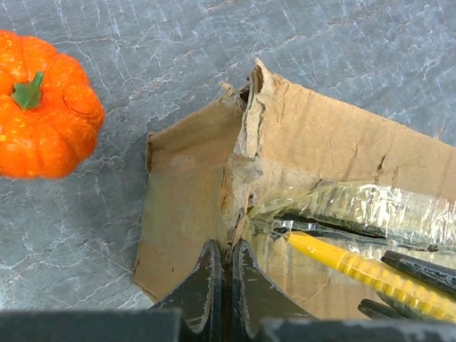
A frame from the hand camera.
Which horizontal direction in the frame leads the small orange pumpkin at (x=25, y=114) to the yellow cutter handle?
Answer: right
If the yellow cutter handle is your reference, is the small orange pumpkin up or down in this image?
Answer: up
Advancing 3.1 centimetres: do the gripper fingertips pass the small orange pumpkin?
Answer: no
